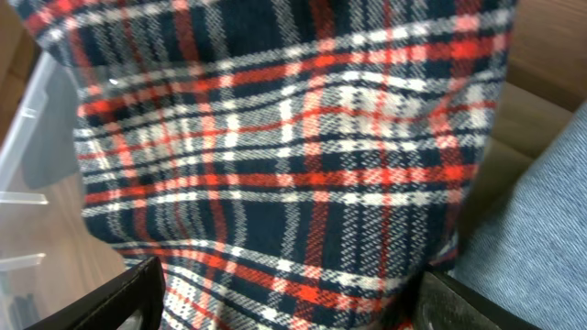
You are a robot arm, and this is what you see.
**Question:** What is the up/down distance the TCP must travel in the tool frame to align with the plaid shirt @ (285, 137)?
**Answer:** 0.038 m up

**Question:** Tell me the along-axis distance from the gripper's tips to the plaid shirt @ (285, 137).
**Answer:** approx. 0.020 m

